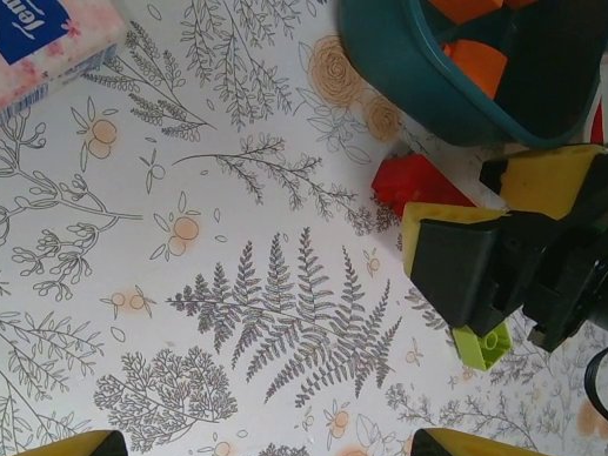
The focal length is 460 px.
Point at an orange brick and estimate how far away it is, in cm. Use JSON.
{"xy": [482, 64], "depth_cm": 27.3}
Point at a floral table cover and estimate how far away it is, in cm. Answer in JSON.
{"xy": [160, 261], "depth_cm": 22.5}
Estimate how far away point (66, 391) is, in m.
0.21
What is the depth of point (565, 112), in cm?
27.2
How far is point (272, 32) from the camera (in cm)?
24.1
